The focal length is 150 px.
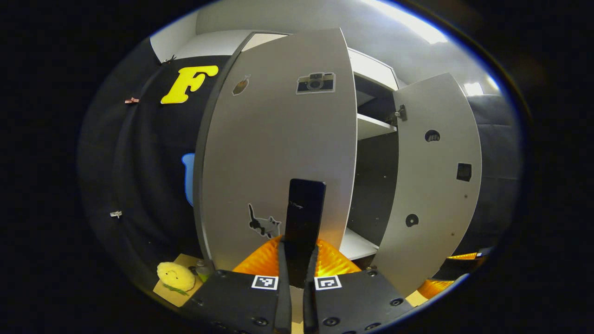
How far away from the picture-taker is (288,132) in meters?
0.149

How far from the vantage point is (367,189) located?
0.500m

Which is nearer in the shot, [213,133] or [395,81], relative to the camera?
[213,133]

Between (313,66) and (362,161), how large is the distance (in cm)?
48.9

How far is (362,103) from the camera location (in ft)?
1.706

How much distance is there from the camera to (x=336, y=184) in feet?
0.426

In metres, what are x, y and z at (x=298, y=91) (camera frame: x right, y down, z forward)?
(0.003, -0.100, 0.147)

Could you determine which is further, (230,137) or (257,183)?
(230,137)

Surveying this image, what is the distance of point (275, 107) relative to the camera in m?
0.157

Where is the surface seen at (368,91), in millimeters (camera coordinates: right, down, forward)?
(250, -303, 400)

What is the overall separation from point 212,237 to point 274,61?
335 mm

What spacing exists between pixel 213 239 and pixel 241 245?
0.071 metres

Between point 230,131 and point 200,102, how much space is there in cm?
59.8

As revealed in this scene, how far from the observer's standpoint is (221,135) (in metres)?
0.192

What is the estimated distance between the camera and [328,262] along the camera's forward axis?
0.081 metres

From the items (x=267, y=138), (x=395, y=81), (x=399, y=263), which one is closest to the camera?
(x=267, y=138)

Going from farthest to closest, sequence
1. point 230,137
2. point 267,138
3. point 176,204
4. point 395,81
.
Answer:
1. point 176,204
2. point 395,81
3. point 230,137
4. point 267,138

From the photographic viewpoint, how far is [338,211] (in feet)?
0.419

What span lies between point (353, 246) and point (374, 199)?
0.200 meters

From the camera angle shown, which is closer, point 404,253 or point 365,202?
point 404,253

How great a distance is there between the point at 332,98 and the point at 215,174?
0.189 meters

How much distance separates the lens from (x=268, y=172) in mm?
156

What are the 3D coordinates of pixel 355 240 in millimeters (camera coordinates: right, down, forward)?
(225, 304, 462)
